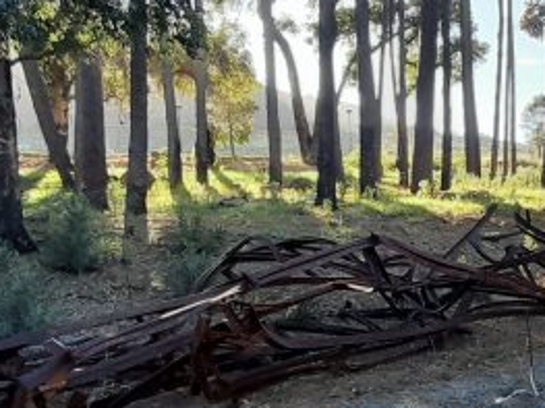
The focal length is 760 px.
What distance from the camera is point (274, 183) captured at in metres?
22.6

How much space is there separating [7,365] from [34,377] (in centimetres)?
48

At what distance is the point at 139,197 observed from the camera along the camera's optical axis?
12.6 metres

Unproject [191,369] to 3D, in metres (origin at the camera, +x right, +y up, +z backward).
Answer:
(-0.34, -0.70, -3.28)

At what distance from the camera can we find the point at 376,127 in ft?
61.9

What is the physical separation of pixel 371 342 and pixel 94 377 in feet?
5.05

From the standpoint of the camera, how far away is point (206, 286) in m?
4.45

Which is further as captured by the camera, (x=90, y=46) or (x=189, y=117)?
(x=189, y=117)

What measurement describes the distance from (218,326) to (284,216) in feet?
32.9

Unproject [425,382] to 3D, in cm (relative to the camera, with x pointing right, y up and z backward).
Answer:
(78, -90, -384)

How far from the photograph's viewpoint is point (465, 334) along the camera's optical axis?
4.52m

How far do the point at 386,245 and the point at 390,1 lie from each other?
23.0 metres

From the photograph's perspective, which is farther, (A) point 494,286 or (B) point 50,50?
(B) point 50,50

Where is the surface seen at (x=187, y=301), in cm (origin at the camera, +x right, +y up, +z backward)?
(-39, -46, -361)

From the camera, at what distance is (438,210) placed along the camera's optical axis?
48.3 ft

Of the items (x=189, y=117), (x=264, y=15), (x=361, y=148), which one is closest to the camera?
(x=361, y=148)

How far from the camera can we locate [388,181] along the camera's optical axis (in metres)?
26.2

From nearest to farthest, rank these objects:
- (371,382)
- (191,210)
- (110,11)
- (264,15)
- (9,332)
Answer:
(371,382) → (9,332) → (110,11) → (191,210) → (264,15)

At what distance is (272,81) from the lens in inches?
1004

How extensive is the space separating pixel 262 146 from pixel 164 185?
4875 centimetres

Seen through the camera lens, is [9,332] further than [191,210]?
No

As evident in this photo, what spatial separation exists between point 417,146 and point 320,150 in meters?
5.01

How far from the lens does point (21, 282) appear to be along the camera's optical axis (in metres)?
5.91
